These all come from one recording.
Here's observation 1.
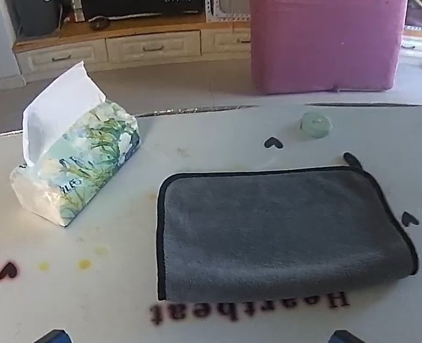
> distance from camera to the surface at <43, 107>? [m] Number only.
0.49
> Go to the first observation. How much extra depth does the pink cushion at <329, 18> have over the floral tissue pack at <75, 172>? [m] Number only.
1.29
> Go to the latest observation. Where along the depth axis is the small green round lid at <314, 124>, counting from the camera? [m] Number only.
0.63
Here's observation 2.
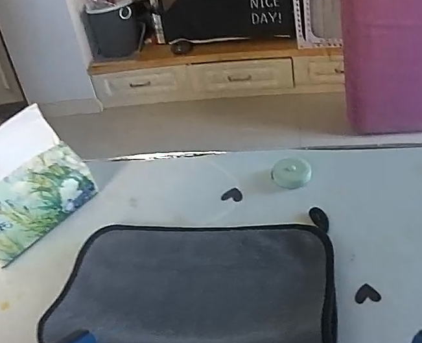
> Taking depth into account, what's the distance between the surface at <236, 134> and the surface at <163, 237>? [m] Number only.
1.50
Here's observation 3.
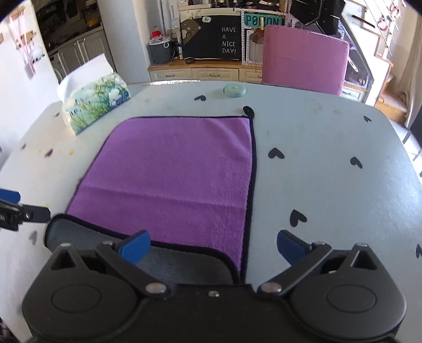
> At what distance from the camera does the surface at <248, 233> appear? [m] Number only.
0.23
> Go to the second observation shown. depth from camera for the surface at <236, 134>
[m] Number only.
2.04
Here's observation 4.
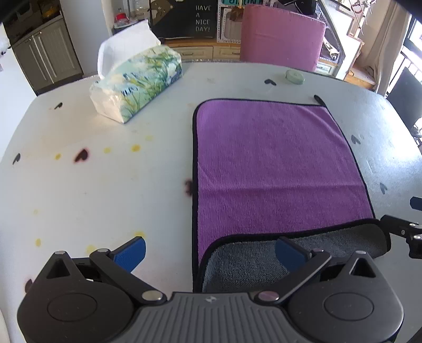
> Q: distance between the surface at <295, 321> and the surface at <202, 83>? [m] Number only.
0.41
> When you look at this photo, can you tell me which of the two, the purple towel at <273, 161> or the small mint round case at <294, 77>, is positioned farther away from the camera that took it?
small mint round case
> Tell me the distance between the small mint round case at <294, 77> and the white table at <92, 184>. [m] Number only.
0.47
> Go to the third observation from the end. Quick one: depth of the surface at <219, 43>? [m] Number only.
2.22
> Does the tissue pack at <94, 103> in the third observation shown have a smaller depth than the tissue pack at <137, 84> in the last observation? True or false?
False
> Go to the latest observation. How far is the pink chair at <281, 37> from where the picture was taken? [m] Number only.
1.18
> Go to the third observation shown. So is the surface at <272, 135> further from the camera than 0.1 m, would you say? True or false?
True
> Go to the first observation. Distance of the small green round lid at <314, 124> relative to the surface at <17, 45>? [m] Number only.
1.91
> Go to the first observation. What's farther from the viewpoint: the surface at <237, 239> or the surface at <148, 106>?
surface at <148, 106>
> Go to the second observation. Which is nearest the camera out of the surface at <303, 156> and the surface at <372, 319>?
surface at <372, 319>
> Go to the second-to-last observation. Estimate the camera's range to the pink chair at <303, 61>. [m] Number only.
1.27
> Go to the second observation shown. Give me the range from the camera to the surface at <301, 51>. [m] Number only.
2.08
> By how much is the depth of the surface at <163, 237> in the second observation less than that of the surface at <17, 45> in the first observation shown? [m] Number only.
1.43
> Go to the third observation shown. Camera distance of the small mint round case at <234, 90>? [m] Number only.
0.41
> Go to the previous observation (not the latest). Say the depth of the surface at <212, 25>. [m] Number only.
1.41
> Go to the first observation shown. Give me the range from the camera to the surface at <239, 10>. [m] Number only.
2.00
